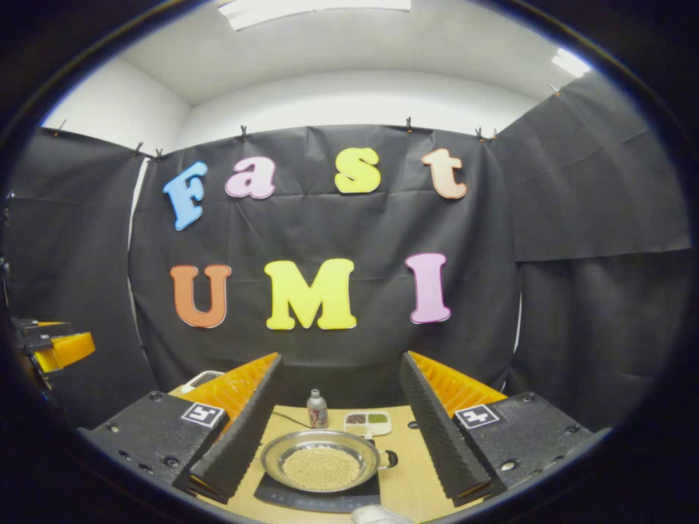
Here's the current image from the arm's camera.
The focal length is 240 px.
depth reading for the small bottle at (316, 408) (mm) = 602
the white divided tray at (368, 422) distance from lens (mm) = 646
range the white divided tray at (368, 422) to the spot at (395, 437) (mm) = 128
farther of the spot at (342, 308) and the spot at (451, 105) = spot at (451, 105)
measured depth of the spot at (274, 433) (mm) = 567
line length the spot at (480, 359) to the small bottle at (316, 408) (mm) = 727
